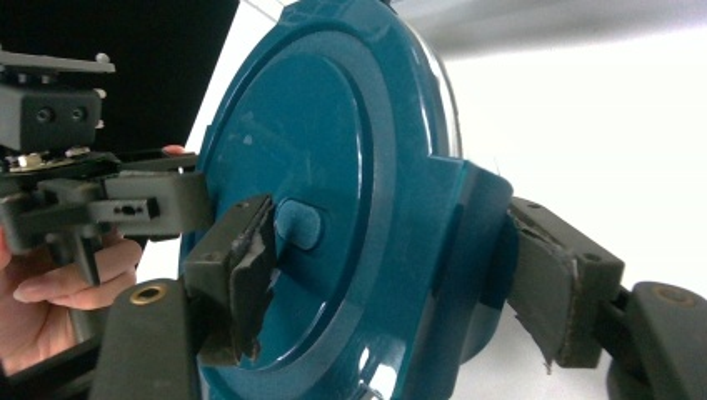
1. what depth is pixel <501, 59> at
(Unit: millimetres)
155
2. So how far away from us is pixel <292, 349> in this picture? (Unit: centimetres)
8
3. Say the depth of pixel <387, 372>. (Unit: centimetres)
6
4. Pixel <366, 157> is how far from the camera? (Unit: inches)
3
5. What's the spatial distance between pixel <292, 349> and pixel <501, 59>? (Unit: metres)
0.14
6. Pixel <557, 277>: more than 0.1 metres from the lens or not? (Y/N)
N.
